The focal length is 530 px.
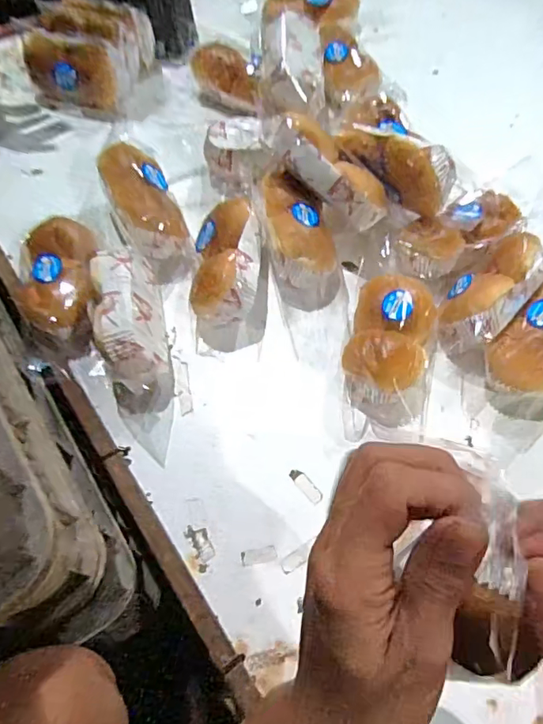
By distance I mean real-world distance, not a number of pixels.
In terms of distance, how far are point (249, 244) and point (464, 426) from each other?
27.9 cm

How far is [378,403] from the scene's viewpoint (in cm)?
47.3

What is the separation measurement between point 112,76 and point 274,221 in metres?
0.344

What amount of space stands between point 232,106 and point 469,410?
502 millimetres

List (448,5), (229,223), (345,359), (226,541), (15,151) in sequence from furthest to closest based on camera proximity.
(448,5) → (15,151) → (229,223) → (345,359) → (226,541)

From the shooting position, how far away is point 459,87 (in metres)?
0.741

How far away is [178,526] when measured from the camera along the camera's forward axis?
0.456 m

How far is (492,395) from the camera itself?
0.502 meters

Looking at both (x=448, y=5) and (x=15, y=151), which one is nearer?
(x=15, y=151)

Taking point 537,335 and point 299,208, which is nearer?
point 537,335

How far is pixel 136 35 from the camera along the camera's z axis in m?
0.753

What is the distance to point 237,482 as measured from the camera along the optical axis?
1.572 ft

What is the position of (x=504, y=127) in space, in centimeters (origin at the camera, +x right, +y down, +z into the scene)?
(30.7, -30.6, 70.7)

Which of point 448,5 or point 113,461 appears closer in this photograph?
point 113,461

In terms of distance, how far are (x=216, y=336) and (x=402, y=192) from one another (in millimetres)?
244

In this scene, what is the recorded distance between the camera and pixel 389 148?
54.9 cm

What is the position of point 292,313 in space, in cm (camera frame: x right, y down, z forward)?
(2.3, -5.0, 55.6)

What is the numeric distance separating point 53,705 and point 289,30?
71.7 centimetres

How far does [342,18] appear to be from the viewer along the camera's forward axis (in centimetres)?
79.3

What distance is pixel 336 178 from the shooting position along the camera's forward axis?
0.544 meters

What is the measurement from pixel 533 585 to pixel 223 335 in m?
0.425

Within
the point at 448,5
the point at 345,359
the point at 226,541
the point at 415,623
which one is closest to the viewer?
the point at 415,623

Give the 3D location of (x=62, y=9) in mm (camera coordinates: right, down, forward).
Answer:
(-271, -460, 757)
